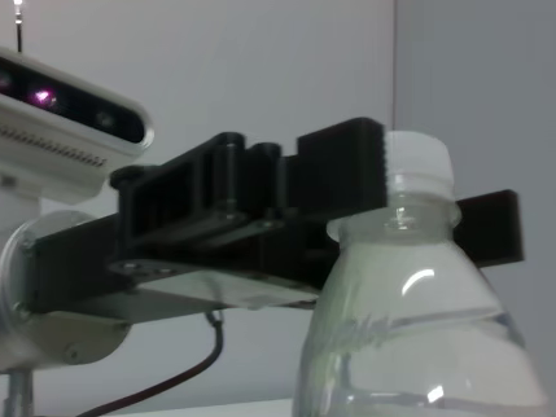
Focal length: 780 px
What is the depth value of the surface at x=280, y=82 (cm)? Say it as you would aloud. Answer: seventy-eight centimetres
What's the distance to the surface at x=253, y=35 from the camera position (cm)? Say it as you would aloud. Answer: seventy-seven centimetres
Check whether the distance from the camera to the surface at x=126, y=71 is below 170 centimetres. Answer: yes
